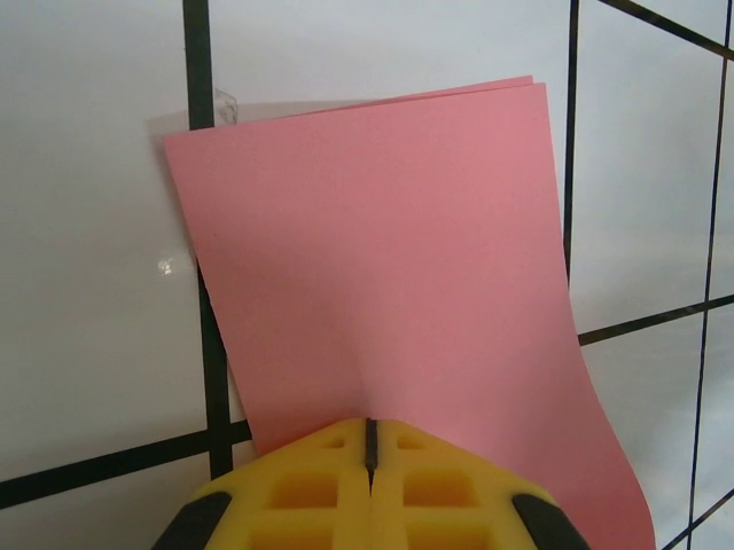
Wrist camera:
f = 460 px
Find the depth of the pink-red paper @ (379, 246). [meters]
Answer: From where the picture was taken, the pink-red paper @ (379, 246) is about 0.092 m away.
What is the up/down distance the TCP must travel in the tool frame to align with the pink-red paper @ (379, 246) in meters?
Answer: In the gripper frame, the vertical correction needed to align with the pink-red paper @ (379, 246) is 0.037 m up.
